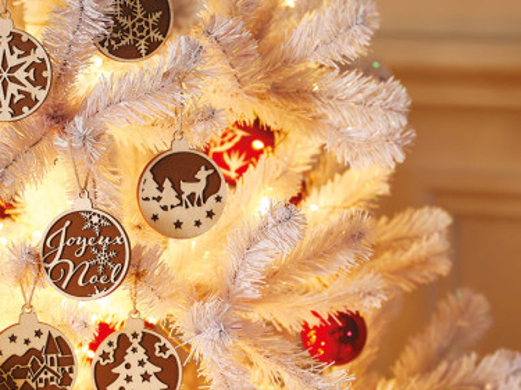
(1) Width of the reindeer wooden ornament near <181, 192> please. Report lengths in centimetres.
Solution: Roughly 7 cm.
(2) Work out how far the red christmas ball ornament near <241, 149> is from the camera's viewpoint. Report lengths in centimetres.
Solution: Roughly 120 cm.
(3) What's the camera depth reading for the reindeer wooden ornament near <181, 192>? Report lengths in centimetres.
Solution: Approximately 101 cm.
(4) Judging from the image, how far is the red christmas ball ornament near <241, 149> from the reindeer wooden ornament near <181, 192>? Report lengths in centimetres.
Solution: About 21 cm.
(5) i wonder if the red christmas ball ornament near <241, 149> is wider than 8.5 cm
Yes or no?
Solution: No
